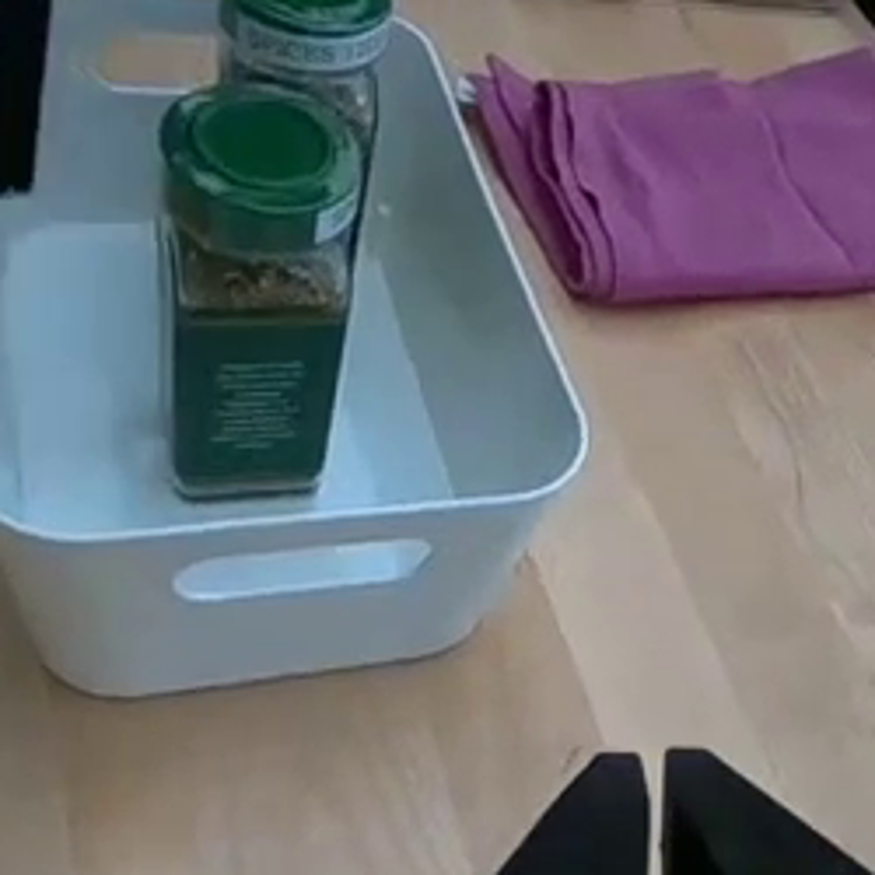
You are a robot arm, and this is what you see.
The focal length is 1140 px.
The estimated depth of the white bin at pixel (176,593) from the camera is 25 cm.
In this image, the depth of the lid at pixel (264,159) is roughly 25 cm.
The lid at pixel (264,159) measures 4 cm across.
